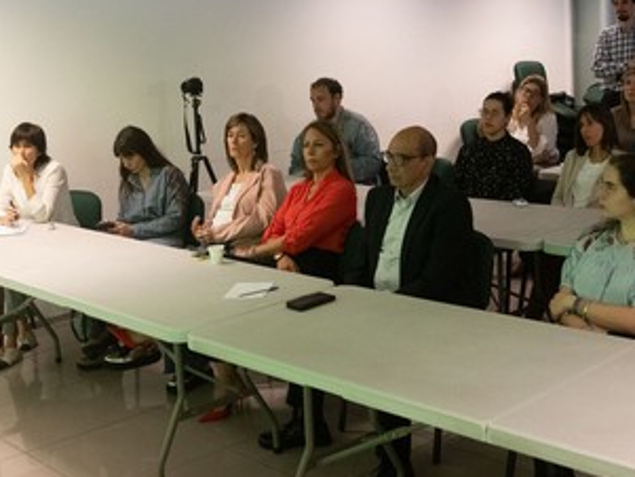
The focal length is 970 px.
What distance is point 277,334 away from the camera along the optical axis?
3092 millimetres

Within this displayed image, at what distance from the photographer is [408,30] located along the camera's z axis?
8.56 meters

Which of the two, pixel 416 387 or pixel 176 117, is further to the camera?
pixel 176 117

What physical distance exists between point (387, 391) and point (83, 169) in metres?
4.29

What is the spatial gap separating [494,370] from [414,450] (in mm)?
1501

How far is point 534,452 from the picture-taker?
2201 millimetres

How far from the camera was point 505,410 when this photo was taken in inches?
93.0

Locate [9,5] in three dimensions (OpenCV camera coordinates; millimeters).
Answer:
(-1901, -1439, 5904)

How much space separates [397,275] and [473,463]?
815mm

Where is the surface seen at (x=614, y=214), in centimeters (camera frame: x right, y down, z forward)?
(94, -8, 308)

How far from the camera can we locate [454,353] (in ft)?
9.23

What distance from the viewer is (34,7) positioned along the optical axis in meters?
6.02

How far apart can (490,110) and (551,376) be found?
10.4 ft

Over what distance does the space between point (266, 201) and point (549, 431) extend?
9.55 ft

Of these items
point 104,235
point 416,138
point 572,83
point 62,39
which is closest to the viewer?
point 416,138

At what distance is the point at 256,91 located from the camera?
730cm

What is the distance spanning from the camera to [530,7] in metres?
10.0

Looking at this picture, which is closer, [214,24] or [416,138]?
[416,138]

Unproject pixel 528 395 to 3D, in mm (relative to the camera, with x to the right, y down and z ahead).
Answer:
(527, 391, 2446)

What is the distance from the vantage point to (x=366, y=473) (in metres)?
3.88

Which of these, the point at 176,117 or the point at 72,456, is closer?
the point at 72,456

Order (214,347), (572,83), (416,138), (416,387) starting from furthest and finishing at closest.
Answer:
(572,83) → (416,138) → (214,347) → (416,387)

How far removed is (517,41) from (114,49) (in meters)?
4.90
